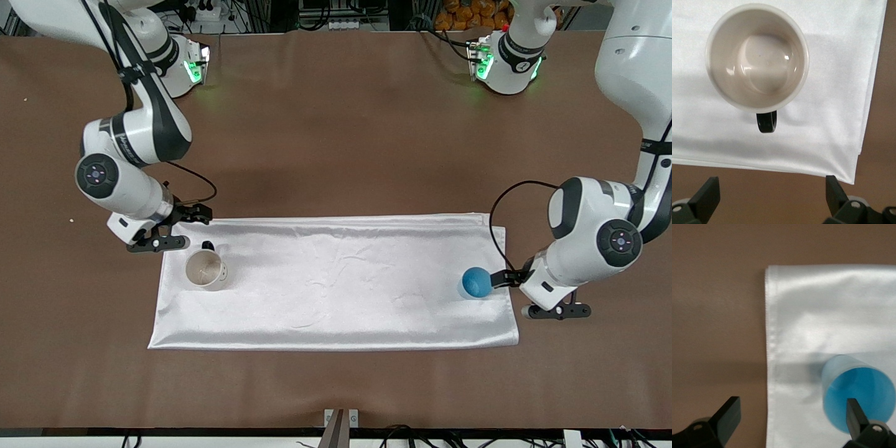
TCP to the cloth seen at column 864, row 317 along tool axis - 9.4 centimeters
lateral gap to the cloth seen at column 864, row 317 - Right: 9.3 centimeters
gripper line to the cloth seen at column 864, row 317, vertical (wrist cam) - Up: 8.3 centimeters
